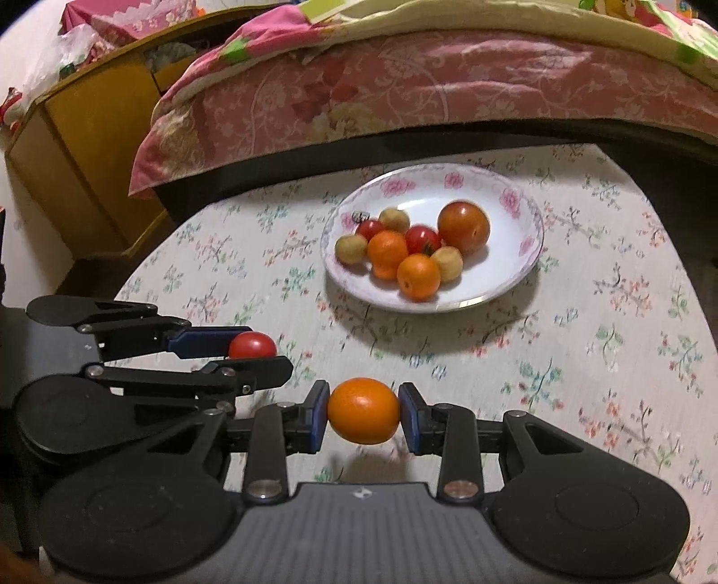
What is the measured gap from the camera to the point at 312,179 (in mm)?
397

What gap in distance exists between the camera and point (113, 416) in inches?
3.32

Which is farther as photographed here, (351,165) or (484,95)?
(351,165)

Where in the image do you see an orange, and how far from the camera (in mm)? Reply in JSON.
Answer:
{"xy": [364, 410], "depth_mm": 126}

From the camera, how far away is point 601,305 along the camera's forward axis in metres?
0.206

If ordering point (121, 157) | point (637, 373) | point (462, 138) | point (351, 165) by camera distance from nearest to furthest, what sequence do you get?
point (637, 373) < point (462, 138) < point (351, 165) < point (121, 157)

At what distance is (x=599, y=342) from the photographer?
0.626 ft

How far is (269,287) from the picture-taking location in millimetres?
305

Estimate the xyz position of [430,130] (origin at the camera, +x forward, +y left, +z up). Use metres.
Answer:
(0.320, -0.074, 0.197)

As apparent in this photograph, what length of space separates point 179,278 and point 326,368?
0.773ft

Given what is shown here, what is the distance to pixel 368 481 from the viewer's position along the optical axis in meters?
0.182

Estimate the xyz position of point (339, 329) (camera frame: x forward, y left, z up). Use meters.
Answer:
(0.257, 0.017, -0.014)

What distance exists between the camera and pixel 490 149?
12.54 inches

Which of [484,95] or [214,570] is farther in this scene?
[484,95]

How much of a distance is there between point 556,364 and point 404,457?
0.116 meters

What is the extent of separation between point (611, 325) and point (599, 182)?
0.629ft

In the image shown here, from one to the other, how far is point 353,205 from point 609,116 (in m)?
0.304

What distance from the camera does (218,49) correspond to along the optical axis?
36.3 centimetres
